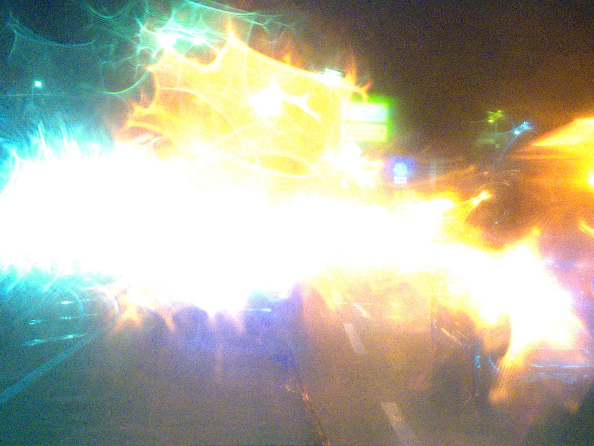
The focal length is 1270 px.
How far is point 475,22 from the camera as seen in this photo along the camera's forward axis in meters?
61.2

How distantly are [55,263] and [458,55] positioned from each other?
37.6 m

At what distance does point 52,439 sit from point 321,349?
656 cm

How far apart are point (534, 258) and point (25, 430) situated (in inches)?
136

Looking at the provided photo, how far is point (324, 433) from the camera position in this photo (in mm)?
8451

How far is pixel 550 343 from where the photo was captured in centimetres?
805

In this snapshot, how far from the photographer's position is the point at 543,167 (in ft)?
26.8

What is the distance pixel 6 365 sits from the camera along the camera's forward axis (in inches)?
448

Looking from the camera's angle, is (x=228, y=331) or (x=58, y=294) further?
(x=58, y=294)

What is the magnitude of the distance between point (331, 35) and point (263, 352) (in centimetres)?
4817

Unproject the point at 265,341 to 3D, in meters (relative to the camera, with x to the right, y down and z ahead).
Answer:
(-0.35, 1.33, 14.31)

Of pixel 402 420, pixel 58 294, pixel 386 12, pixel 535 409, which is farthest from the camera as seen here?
pixel 386 12

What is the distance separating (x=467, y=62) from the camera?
61187mm

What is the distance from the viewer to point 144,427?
27.6 ft

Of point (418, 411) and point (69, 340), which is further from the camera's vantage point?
point (69, 340)

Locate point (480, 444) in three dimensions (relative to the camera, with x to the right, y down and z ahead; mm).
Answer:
(1159, 1386, 8043)

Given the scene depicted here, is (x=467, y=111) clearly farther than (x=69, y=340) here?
Yes

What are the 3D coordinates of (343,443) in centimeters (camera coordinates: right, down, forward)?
(29, 136, 793)

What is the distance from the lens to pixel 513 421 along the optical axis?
823 cm

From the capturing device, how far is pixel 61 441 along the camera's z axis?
25.8ft

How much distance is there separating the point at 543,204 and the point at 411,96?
54.0m

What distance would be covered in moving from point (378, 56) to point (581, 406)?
54.3 m

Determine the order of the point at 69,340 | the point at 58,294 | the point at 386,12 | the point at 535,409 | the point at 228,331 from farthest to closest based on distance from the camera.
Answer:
the point at 386,12 > the point at 58,294 > the point at 228,331 > the point at 69,340 > the point at 535,409
